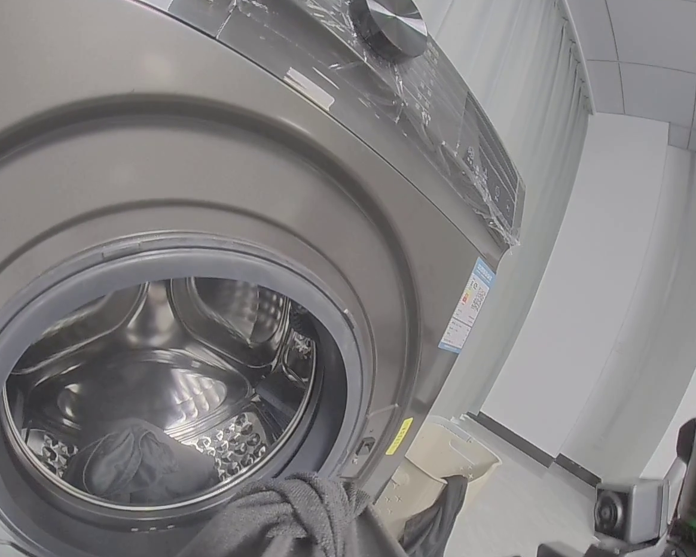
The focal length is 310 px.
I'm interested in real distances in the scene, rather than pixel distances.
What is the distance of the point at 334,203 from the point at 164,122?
0.115m

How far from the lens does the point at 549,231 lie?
200.7cm

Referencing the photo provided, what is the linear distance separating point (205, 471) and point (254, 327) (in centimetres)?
26.0

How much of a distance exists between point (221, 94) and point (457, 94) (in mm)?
201

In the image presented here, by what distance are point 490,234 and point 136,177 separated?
0.333m

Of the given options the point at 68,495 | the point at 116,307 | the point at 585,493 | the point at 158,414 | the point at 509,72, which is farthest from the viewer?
the point at 585,493

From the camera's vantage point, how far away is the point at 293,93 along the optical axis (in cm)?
15.9

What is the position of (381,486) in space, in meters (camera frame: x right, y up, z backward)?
(0.051, -0.286, -0.370)

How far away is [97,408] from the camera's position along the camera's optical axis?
38.9cm

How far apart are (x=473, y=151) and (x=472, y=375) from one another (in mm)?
1906

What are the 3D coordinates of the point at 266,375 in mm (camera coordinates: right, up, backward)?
(-158, -187, -567)

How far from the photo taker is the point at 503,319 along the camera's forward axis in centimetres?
190.8

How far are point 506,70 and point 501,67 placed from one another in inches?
1.86

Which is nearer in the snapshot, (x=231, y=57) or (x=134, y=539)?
(x=231, y=57)

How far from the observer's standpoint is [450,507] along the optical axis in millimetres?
493

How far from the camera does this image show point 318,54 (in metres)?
0.159

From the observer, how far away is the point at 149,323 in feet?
1.290

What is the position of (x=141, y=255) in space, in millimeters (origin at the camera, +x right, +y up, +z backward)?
(-103, 14, -137)

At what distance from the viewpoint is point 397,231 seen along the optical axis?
0.242m

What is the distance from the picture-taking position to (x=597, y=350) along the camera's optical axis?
1.804 metres

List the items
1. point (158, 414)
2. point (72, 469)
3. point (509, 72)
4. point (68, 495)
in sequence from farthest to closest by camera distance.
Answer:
point (509, 72) → point (158, 414) → point (72, 469) → point (68, 495)

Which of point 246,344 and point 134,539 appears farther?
point 246,344
